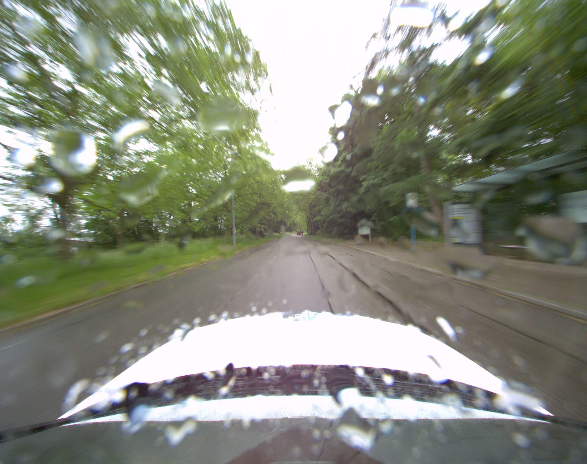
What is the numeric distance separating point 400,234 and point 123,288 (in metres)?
15.8

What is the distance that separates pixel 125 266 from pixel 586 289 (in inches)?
529

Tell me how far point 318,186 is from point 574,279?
108 ft

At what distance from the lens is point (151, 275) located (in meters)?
7.85

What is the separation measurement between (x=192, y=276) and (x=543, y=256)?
41.1 ft

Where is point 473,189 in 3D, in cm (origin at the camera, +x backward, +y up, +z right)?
(-944, 174, 755)

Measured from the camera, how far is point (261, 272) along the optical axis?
8239 mm

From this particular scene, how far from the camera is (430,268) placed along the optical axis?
750 cm

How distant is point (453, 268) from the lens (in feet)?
24.4

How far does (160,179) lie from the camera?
12643 millimetres

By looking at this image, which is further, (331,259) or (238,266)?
(331,259)

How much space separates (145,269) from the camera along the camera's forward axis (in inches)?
349

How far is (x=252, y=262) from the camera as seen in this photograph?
453 inches

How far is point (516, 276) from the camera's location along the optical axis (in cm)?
572

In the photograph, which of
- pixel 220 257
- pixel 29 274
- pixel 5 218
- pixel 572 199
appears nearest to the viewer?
pixel 572 199

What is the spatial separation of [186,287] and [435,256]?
405 inches

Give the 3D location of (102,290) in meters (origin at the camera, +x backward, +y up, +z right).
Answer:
(-5.91, -1.57, -5.26)

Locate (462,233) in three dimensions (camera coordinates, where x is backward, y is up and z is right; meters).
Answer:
(-9.66, -0.10, 7.26)

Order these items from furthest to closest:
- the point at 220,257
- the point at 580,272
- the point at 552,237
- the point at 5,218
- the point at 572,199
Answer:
the point at 5,218 > the point at 220,257 > the point at 552,237 > the point at 572,199 > the point at 580,272

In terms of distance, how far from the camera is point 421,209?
13001 millimetres

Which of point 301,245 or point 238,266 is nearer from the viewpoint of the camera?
point 238,266

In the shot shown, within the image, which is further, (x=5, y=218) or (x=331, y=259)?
(x=5, y=218)

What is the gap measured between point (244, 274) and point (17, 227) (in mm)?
27512
